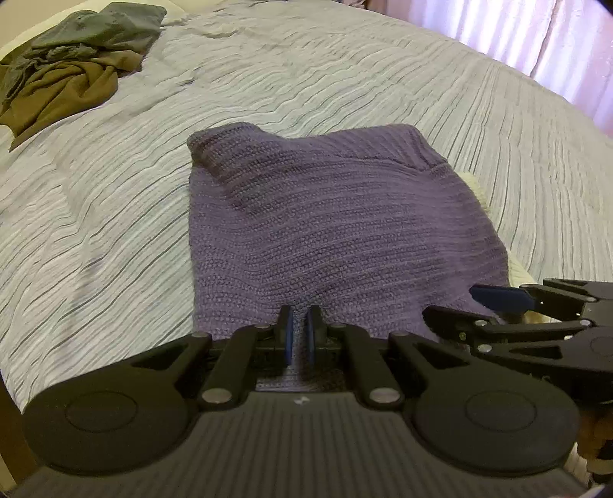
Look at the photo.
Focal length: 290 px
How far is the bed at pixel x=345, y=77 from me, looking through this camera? approximately 414 mm
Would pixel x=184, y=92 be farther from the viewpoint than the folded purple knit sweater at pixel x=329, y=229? yes
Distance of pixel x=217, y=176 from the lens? approximately 200 mm
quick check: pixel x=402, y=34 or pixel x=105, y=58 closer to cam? pixel x=105, y=58
